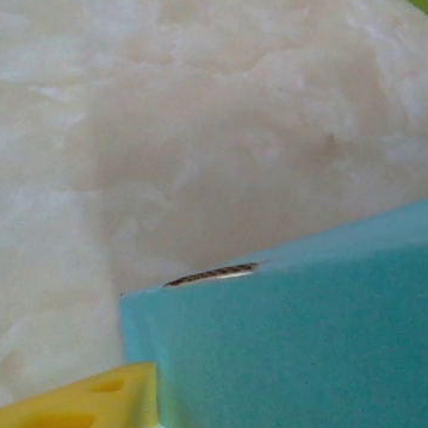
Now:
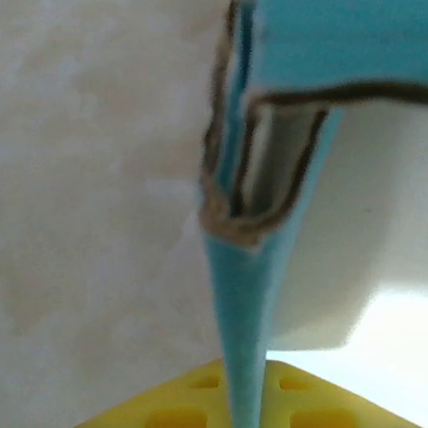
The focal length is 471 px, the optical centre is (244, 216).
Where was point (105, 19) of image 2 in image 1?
out of view
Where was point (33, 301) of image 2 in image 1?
out of view
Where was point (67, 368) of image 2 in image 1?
out of view
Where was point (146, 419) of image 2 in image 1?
on the gripper
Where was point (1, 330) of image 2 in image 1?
out of view
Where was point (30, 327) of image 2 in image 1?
out of view
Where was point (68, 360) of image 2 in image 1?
out of view
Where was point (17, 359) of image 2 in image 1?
out of view
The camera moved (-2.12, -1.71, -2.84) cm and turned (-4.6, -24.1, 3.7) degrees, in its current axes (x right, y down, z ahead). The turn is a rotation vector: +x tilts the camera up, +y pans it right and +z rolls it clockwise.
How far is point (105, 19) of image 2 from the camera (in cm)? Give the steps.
Match in image 1: out of view, so can't triangulate
Depth by eye ≈ 23.4 cm
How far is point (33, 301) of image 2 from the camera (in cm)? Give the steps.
Match in image 1: out of view, so can't triangulate
Depth by eye ≈ 17.7 cm
